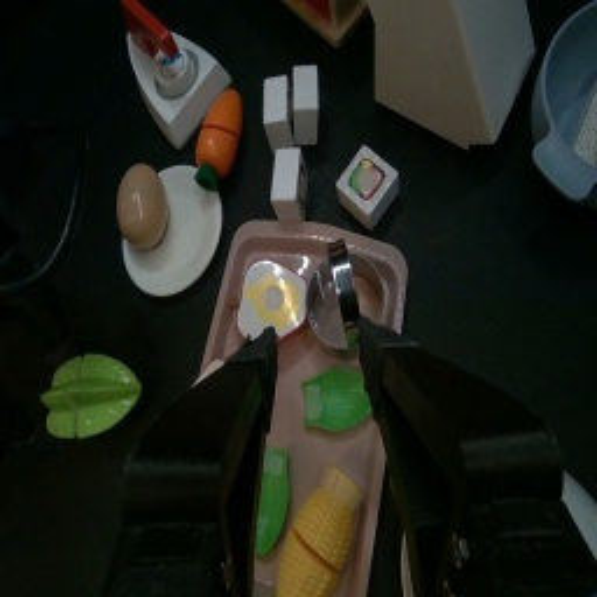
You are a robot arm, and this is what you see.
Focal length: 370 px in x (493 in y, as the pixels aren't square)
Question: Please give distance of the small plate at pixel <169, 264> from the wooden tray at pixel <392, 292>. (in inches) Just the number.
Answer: 7.3

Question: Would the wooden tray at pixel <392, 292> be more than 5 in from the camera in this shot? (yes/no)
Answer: Yes

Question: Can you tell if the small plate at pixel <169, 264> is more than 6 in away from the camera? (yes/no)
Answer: Yes

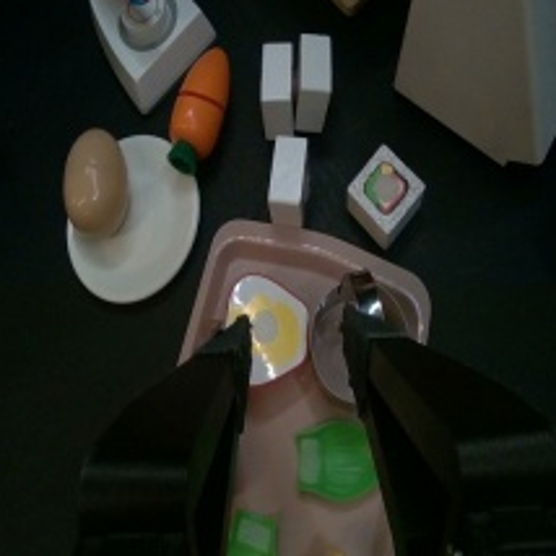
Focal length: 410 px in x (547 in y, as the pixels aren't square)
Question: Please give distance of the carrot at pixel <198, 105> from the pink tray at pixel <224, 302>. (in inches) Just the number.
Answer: 3.8

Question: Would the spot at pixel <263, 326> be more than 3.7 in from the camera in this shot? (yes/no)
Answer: Yes

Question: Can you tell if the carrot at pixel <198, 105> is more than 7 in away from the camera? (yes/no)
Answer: Yes

